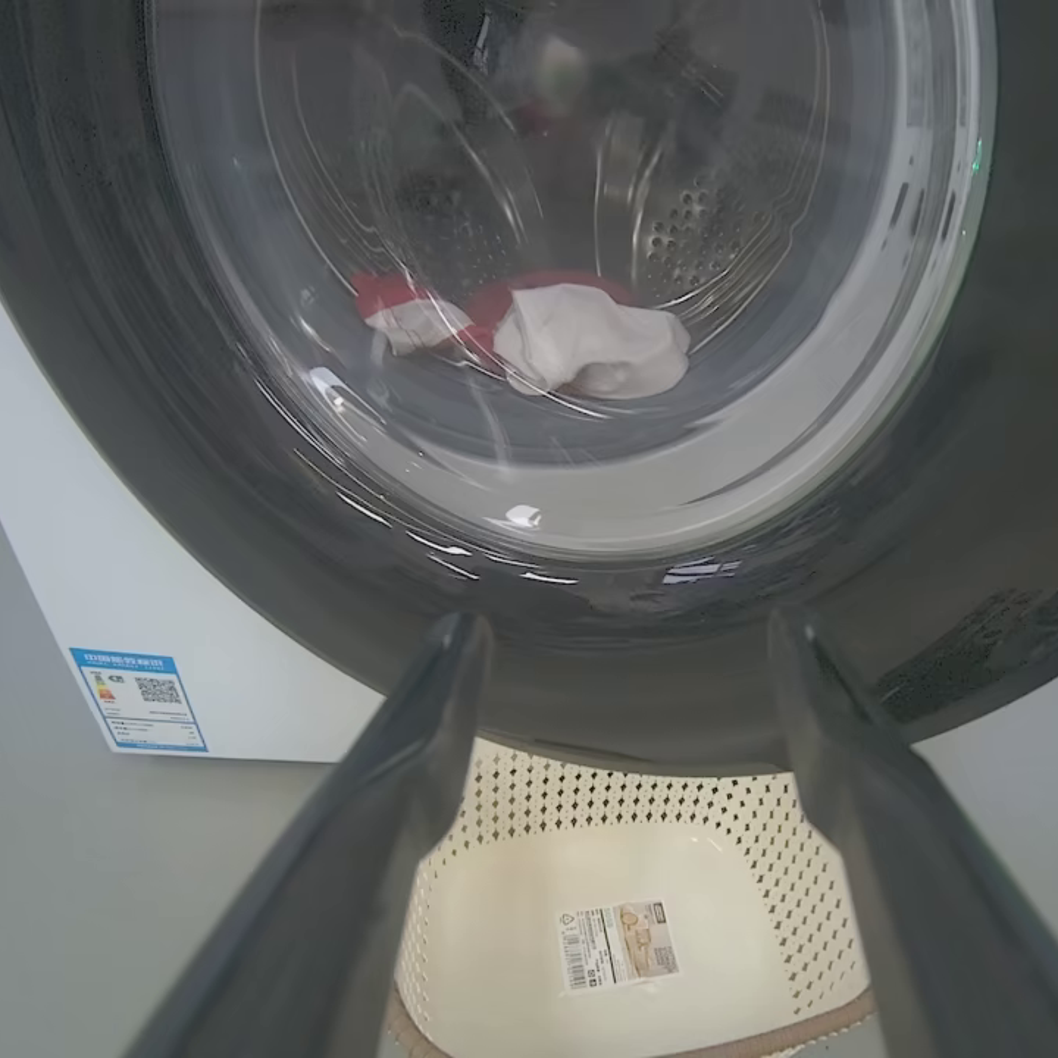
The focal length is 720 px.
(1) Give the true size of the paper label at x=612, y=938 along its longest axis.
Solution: 80 mm
